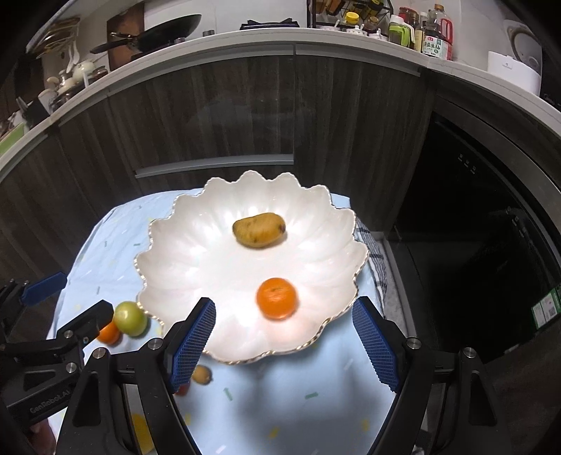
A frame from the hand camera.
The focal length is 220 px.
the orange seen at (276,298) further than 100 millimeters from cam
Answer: Yes
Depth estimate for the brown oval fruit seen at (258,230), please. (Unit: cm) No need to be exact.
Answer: The camera is 29 centimeters from the brown oval fruit seen at (258,230).
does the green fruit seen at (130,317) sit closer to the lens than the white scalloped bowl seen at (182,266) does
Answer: Yes
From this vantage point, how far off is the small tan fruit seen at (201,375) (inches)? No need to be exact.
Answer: Depth: 7 inches.
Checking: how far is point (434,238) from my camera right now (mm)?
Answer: It's 517 millimeters away.
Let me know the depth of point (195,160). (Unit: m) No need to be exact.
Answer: It's about 0.62 meters away.
